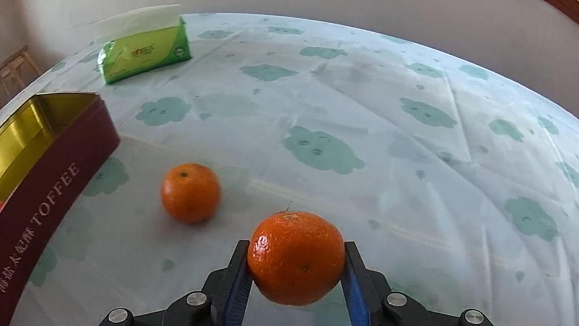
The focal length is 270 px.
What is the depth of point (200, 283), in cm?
13.3
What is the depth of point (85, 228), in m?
0.149
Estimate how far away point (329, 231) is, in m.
0.102
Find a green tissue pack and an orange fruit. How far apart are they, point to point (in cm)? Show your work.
Green tissue pack: at (140, 41), depth ≈ 28.0 cm
Orange fruit: at (297, 249), depth ≈ 9.5 cm
Difference in the image plane ≈ 29.4 cm
Depth difference = 28.0 - 9.5 = 18.5 cm
Straight-line distance = √(difference in the image plane² + depth difference²) = √(29.4² + 18.5²) = 34.7 cm
